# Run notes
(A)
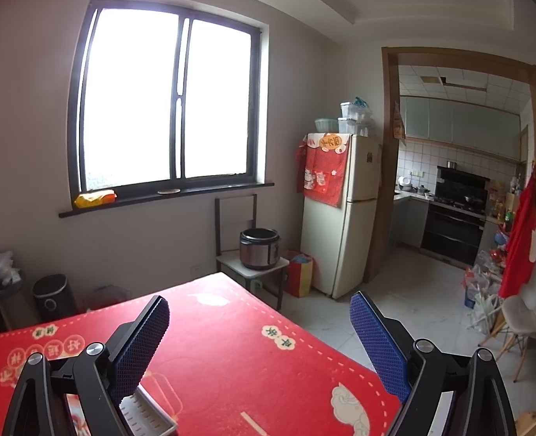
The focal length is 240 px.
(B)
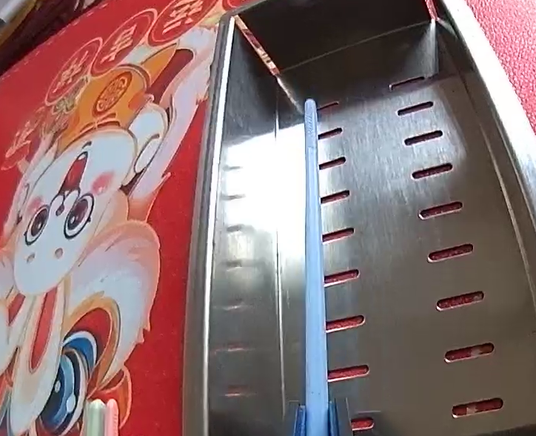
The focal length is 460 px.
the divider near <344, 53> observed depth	0.7 ft
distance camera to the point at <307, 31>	0.6 ft
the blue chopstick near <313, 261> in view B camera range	0.5 ft
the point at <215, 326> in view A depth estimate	2.0 ft
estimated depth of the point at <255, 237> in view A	5.1 ft
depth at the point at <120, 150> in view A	4.1 ft
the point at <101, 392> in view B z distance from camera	0.6 ft
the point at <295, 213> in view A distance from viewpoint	7.3 ft
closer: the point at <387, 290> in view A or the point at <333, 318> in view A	the point at <333, 318> in view A
